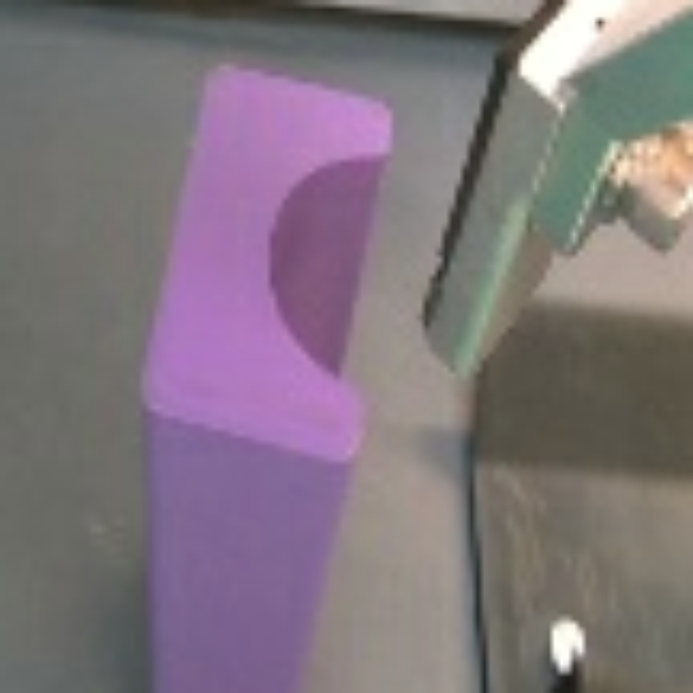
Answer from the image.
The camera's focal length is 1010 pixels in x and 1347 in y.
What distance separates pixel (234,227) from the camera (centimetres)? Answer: 17.7 cm
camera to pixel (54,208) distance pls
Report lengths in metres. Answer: 0.356 m
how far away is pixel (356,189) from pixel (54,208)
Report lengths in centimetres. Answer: 19.4 cm
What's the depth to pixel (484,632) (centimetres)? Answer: 31.1 cm
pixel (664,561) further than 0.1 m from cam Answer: yes
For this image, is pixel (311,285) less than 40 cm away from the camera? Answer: yes
